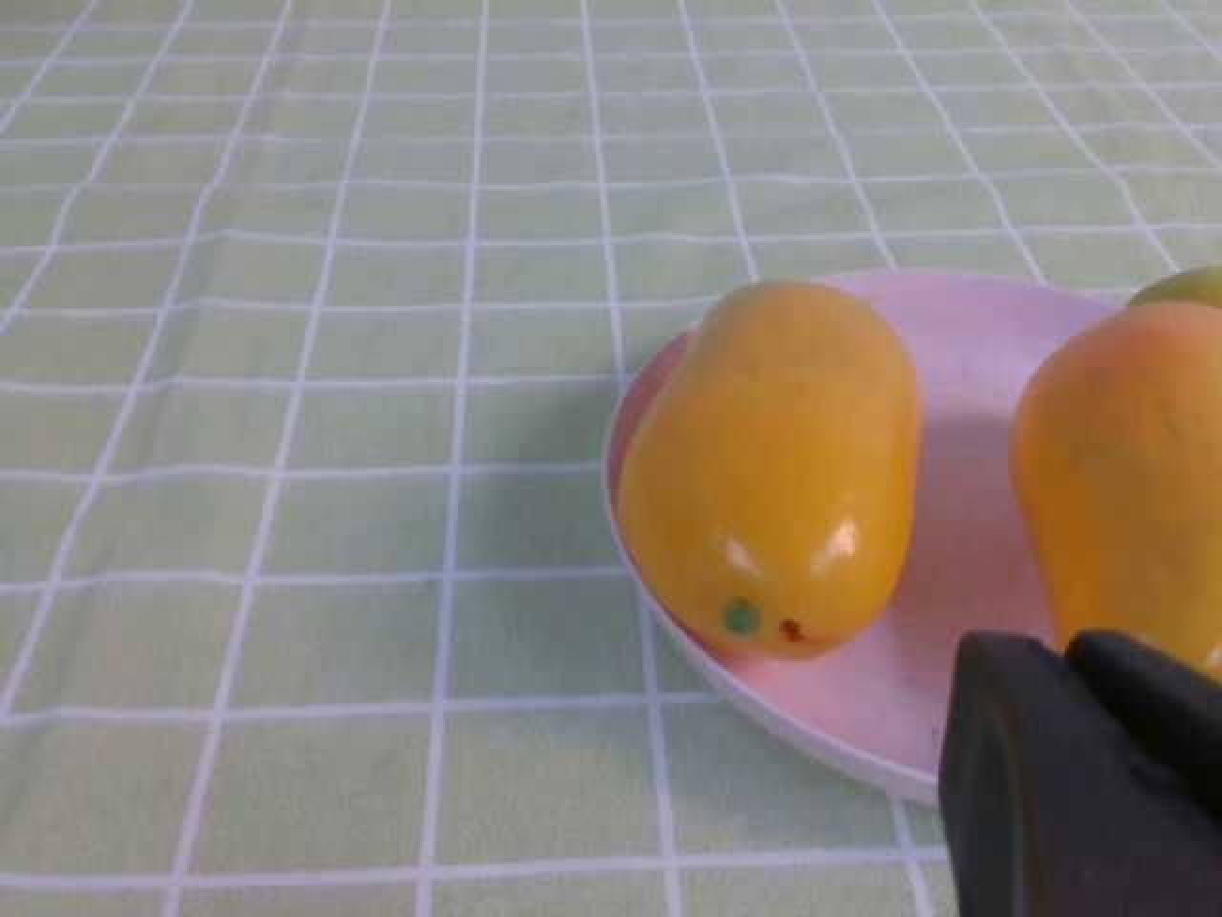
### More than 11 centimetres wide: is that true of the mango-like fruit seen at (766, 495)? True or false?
False

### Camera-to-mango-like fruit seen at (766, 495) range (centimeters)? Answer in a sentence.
The distance from the camera to the mango-like fruit seen at (766, 495) is 22.7 centimetres.

